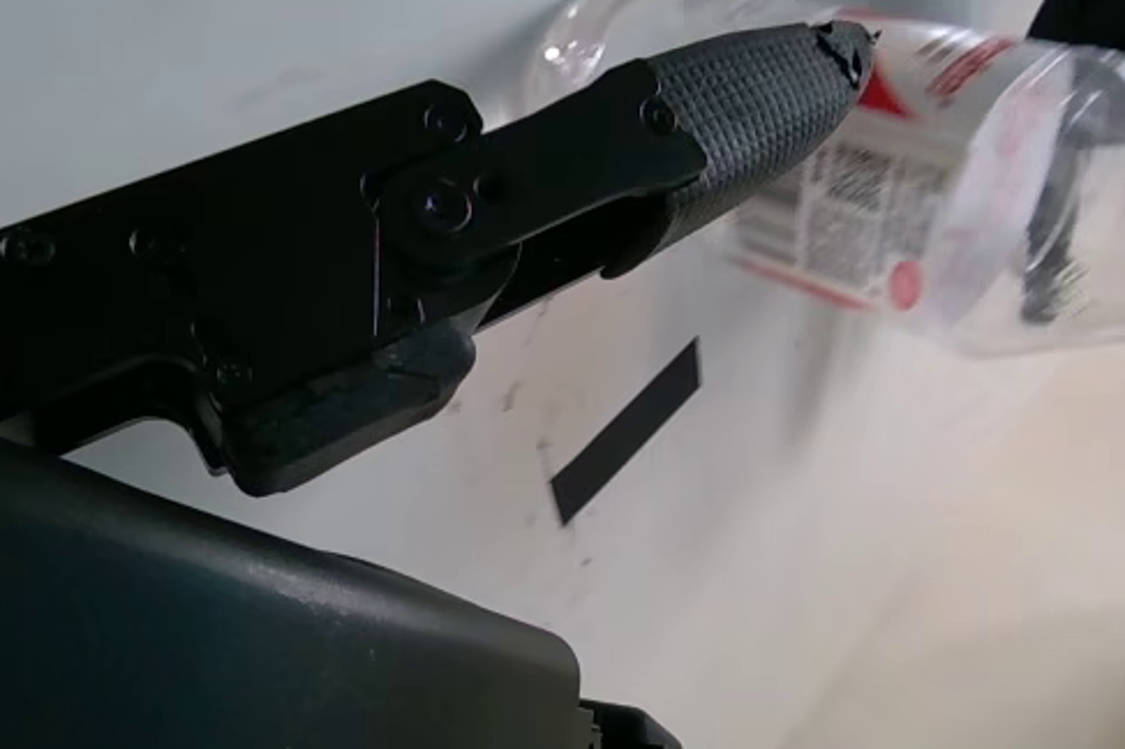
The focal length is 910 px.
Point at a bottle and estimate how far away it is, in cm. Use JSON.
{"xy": [1015, 195], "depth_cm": 15.5}
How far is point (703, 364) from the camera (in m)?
0.361
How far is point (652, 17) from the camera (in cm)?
21.9
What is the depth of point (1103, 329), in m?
0.162
